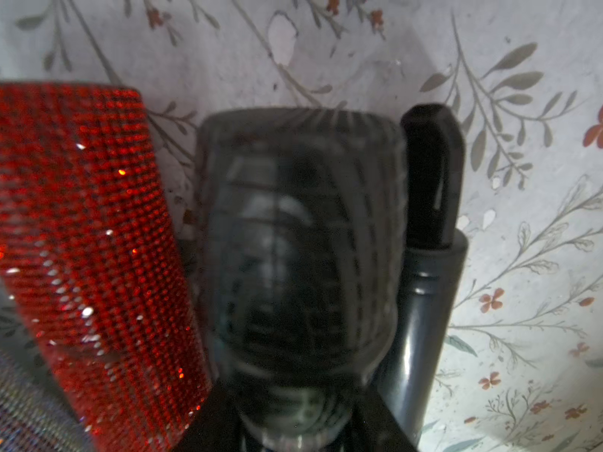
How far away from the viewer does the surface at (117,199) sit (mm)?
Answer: Roughly 60 millimetres.
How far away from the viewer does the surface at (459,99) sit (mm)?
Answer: Roughly 86 millimetres.
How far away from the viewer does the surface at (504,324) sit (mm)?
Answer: Roughly 133 millimetres.
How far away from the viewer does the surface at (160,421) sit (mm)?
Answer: Roughly 80 millimetres.
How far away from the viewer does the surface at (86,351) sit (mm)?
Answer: Roughly 65 millimetres.
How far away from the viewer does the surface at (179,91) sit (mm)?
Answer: Roughly 76 millimetres.
